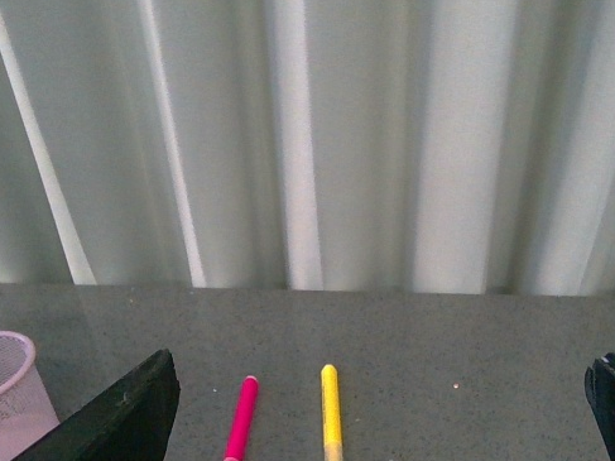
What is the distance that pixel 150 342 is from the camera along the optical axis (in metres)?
0.572

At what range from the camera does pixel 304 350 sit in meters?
0.546

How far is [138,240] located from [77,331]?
149 mm

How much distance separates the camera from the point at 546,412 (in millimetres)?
447

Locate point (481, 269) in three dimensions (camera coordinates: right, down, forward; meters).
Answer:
(0.220, 0.049, 0.622)

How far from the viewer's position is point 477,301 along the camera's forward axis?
61.7 centimetres

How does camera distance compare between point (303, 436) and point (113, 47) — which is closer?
point (303, 436)

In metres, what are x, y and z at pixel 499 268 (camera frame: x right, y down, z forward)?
(0.255, 0.050, 0.654)

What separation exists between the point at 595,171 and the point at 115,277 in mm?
615

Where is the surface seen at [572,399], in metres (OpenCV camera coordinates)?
(0.254, 0.162, 0.460)

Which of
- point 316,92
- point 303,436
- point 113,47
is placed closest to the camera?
point 303,436

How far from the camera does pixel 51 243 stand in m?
0.716

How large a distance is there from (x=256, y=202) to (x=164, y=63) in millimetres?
201

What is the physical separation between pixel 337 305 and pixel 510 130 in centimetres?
28.5

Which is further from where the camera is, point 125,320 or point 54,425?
point 125,320

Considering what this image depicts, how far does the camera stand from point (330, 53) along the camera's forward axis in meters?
0.512

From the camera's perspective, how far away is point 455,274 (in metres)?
0.626

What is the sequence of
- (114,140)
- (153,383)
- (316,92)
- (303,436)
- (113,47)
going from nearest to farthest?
(153,383), (303,436), (316,92), (113,47), (114,140)

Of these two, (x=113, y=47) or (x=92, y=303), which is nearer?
(x=113, y=47)

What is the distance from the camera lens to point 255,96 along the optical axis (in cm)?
59.2

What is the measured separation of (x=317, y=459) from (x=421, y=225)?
1.028 feet

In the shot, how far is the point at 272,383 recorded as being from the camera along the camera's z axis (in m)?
0.501

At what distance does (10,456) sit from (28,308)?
28.4cm
